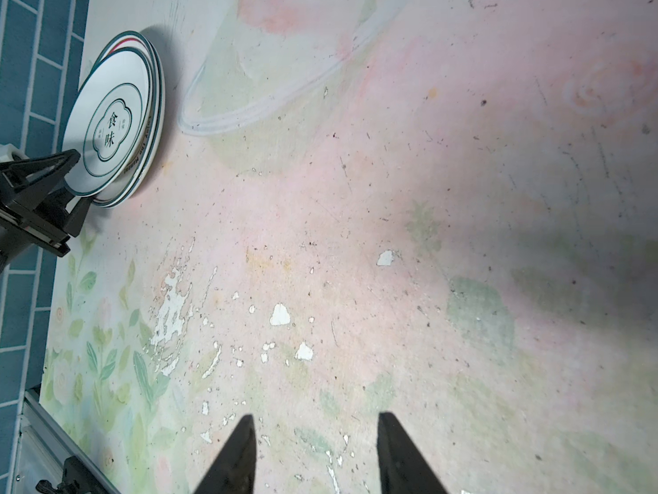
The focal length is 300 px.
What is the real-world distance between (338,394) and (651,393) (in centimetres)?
16.2

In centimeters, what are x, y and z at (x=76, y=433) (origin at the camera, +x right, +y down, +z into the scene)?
(-36.2, 24.8, 39.6)

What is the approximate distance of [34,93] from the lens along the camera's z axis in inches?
18.36

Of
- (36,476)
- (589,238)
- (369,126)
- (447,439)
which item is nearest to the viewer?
(589,238)

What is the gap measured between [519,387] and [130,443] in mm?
406

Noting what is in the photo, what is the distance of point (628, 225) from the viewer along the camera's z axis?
0.511 ft

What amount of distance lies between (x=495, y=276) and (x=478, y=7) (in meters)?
0.157

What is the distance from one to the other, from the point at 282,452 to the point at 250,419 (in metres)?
0.178

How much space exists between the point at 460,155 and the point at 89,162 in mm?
457

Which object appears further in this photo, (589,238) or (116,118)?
(116,118)

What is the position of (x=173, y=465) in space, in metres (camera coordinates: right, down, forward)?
(-0.163, 0.212, 0.295)

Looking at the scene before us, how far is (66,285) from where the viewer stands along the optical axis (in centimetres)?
45.3

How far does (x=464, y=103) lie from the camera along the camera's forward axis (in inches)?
7.73

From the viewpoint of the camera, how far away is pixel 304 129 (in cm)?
25.4

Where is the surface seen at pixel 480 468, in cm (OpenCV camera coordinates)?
(8.5, 11.7, 17.3)

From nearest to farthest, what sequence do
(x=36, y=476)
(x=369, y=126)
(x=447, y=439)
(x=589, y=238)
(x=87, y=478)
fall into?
(x=589, y=238)
(x=447, y=439)
(x=369, y=126)
(x=87, y=478)
(x=36, y=476)

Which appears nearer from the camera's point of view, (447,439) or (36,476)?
(447,439)

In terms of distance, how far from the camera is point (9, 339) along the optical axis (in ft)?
1.528

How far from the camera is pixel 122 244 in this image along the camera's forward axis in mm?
379

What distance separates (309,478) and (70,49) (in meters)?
0.710

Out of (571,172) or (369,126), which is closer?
(571,172)

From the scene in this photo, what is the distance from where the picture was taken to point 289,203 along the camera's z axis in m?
0.255

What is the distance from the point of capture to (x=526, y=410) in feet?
0.547
